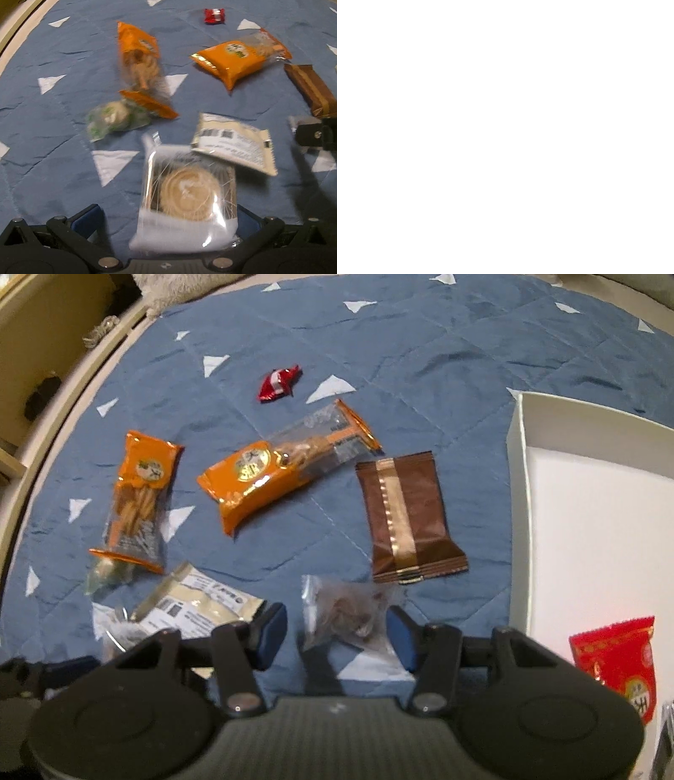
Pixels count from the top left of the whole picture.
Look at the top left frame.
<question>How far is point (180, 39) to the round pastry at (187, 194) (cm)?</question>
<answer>About 20.5cm.</answer>
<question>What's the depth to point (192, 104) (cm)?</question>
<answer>Its depth is about 19.5cm.</answer>
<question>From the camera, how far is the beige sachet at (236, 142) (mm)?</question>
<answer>Approximately 144mm.</answer>
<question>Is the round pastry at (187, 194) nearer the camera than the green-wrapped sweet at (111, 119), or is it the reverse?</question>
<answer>The round pastry is closer to the camera.</answer>
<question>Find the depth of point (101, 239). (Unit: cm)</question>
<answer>13.6cm or so.</answer>
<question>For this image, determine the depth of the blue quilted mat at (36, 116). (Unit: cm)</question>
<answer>18.7cm from the camera.</answer>
